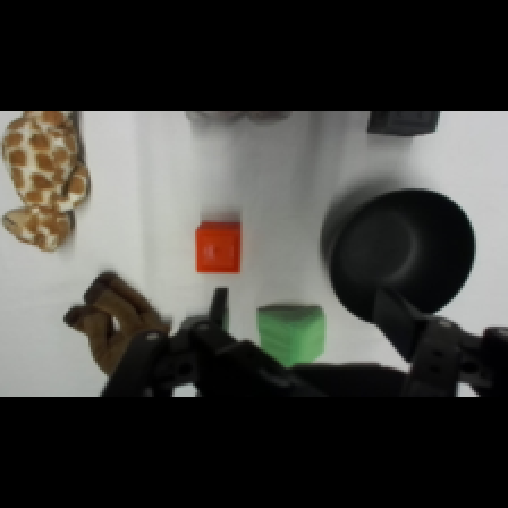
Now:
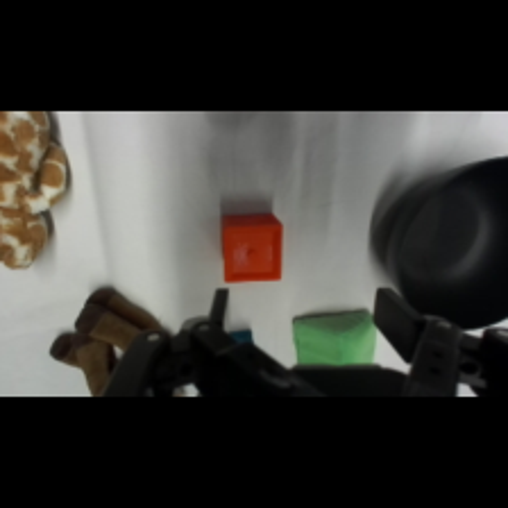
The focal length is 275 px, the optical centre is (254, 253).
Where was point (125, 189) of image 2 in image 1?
[129, 197]
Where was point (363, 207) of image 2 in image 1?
[314, 222]
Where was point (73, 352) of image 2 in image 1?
[81, 320]
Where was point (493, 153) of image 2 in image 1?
[419, 184]
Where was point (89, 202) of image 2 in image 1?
[102, 206]
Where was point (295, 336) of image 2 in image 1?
[258, 323]
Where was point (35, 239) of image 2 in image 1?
[61, 230]
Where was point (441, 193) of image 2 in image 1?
[376, 214]
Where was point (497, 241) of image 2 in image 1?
[423, 256]
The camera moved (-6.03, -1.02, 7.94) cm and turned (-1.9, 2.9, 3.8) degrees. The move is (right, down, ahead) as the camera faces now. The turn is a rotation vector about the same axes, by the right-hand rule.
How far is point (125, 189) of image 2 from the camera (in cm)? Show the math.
Match in image 1: (129, 197)
Lens distortion: small
With the camera's turn undone = (129, 197) rotated by (1.9, -2.9, -3.8) degrees = (107, 195)
Parallax in x = 107 - 125 = -18 px
Pixels from centre = 107 - 254 = -147 px
Depth = (focal length * move right - pixels from centre * move ahead) / parallax = (275 * (-6.03) - (-147) * 7.94) / (-18) = (-1658.25 - (-1167.18)) / (-18) = -491.07 / (-18) = 27.3 cm
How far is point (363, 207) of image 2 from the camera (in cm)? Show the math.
Match in image 1: (314, 222)
Lens distortion: small
With the camera's turn undone = (314, 222) rotated by (1.9, -2.9, -3.8) degrees = (297, 210)
Parallax in x = 297 - 363 = -66 px
Pixels from centre = 297 - 254 = 43 px
Depth = (focal length * move right - pixels from centre * move ahead) / parallax = (275 * (-6.03) - 43 * 7.94) / (-66) = (-1658.25 - 341.42) / (-66) = -1999.67 / (-66) = 30.3 cm
